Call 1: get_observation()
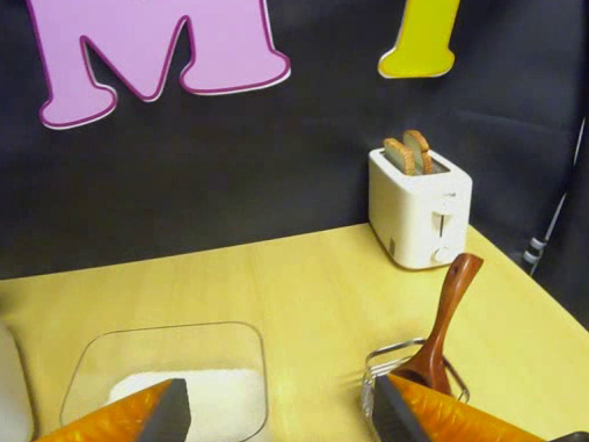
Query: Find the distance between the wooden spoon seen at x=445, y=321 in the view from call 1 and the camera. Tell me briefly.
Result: Roughly 31.1 cm from the viewpoint.
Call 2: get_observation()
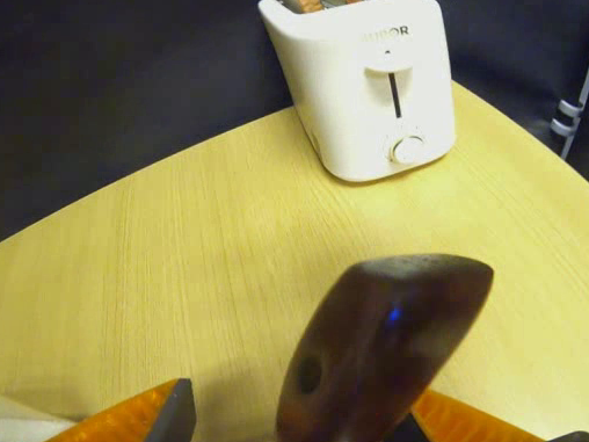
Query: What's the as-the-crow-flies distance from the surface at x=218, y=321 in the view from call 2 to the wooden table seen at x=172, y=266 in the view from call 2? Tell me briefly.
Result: Around 8.8 cm, point to point.
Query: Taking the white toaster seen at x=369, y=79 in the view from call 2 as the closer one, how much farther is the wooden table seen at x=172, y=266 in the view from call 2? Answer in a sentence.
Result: My estimate is 8.5 cm.
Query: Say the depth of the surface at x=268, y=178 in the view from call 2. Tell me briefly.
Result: 38.3 cm, roughly.
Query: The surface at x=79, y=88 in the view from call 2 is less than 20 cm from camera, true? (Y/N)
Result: N
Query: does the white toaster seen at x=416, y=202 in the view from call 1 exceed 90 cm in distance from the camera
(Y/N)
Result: N
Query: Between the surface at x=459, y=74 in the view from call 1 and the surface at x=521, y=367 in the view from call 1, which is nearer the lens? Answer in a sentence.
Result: I'd say the surface at x=521, y=367 in the view from call 1.
